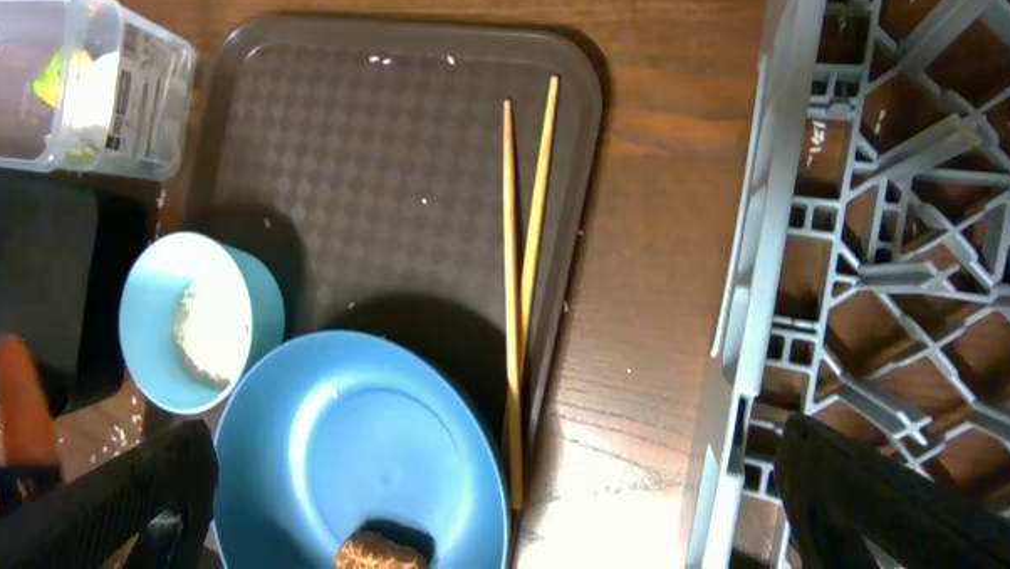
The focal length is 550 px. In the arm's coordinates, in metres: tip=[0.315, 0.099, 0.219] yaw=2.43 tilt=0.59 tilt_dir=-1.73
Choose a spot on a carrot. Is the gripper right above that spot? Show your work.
Carrot: pixel (22, 405)
Spot straight below the gripper: (635, 351)
Offset right in the picture ≈ -0.353 m
Offset up in the picture ≈ -0.038 m
Picture right, in the arm's axes = (cos(yaw), sin(yaw)) = (cos(2.43), sin(2.43)) = (-0.757, 0.653)
Picture up, in the arm's axes = (-sin(yaw), cos(yaw)) = (-0.653, -0.757)
Move = offset right × picture right + offset up × picture up = -0.353 × (-0.757, 0.653) + (-0.038) × (-0.653, -0.757) = (0.292, -0.202) m
Goal = tip + move = (0.315, 0.099) + (0.292, -0.202) = (0.607, -0.103) m
Distance to move = √(0.292² + (-0.202)²) = 0.355 m
Lined up (within 0.02 m)? 0.355 ≥ 0.02, so no
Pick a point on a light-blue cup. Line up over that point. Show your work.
Light-blue cup: pixel (145, 328)
Spot straight below the gripper: (635, 351)
Offset right in the picture ≈ -0.340 m
Offset up in the picture ≈ 0.005 m
Picture right, in the arm's axes = (cos(yaw), sin(yaw)) = (cos(2.43), sin(2.43)) = (-0.757, 0.653)
Picture up, in the arm's axes = (-sin(yaw), cos(yaw)) = (-0.653, -0.757)
Move = offset right × picture right + offset up × picture up = -0.340 × (-0.757, 0.653) + 0.005 × (-0.653, -0.757) = (0.254, -0.226) m
Goal = tip + move = (0.315, 0.099) + (0.254, -0.226) = (0.569, -0.127) m
Distance to move = √(0.254² + (-0.226)²) = 0.340 m
Lined up to begin with (within 0.02 m)? 0.340 ≥ 0.02, so no
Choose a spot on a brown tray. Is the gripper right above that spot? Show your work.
Brown tray: pixel (354, 133)
Spot straight below the gripper: (635, 351)
Offset right in the picture ≈ -0.186 m
Offset up in the picture ≈ 0.142 m
Picture right, in the arm's axes = (cos(yaw), sin(yaw)) = (cos(2.43), sin(2.43)) = (-0.757, 0.653)
Picture up, in the arm's axes = (-sin(yaw), cos(yaw)) = (-0.653, -0.757)
Move = offset right × picture right + offset up × picture up = -0.186 × (-0.757, 0.653) + 0.142 × (-0.653, -0.757) = (0.048, -0.229) m
Goal = tip + move = (0.315, 0.099) + (0.048, -0.229) = (0.363, -0.130) m
Distance to move = √(0.048² + (-0.229)²) = 0.234 m
Lined up (within 0.02 m)? 0.234 ≥ 0.02, so no
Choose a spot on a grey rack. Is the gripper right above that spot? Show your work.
Grey rack: pixel (908, 217)
Spot straight below the gripper: (635, 351)
Offset right in the picture ≈ 0.131 m
Offset up in the picture ≈ 0.069 m
Picture right, in the arm's axes = (cos(yaw), sin(yaw)) = (cos(2.43), sin(2.43)) = (-0.757, 0.653)
Picture up, in the arm's axes = (-sin(yaw), cos(yaw)) = (-0.653, -0.757)
Move = offset right × picture right + offset up × picture up = 0.131 × (-0.757, 0.653) + 0.069 × (-0.653, -0.757) = (-0.144, 0.033) m
Goal = tip + move = (0.315, 0.099) + (-0.144, 0.033) = (0.171, 0.132) m
Distance to move = √((-0.144)² + 0.033²) = 0.148 m
Lined up (within 0.02 m)? 0.148 ≥ 0.02, so no
